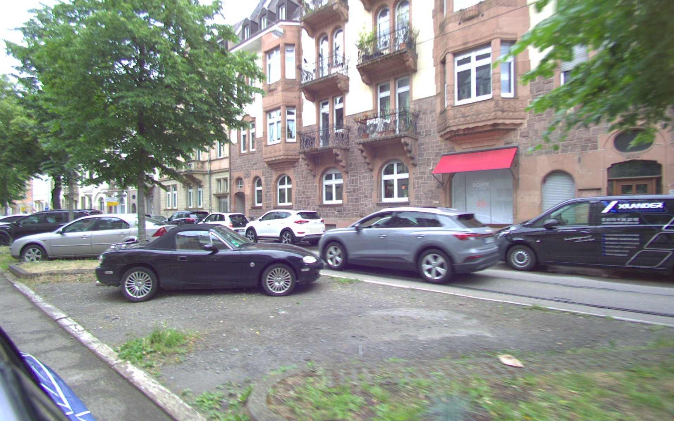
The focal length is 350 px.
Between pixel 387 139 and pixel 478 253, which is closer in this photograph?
pixel 478 253

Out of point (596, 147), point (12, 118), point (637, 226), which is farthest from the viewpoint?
point (12, 118)

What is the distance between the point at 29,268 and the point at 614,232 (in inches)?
534

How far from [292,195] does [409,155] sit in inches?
329

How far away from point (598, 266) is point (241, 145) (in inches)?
871

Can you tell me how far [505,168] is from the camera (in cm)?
1410

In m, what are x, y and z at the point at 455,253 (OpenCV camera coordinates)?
(2.57, 0.88, 7.24)

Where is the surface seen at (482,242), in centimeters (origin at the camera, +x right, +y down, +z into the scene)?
(291, 62, 675)

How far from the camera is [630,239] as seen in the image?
7.47 metres

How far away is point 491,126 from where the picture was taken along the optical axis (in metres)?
13.3

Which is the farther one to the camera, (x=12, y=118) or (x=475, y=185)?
(x=12, y=118)

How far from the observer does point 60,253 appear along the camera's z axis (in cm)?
1020

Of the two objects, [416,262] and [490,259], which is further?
[416,262]

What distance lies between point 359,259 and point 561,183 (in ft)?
28.5

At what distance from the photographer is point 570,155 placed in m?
12.1

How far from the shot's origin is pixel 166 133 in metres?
9.01

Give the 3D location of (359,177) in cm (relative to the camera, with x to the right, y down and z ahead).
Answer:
(141, -161, 1801)

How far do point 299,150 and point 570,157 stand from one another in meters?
12.4

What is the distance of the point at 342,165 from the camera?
18321mm

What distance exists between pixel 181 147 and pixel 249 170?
624 inches

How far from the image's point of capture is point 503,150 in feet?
43.8

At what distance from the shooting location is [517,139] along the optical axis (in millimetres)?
13172

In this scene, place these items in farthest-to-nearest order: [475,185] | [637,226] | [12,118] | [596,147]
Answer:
1. [12,118]
2. [475,185]
3. [596,147]
4. [637,226]
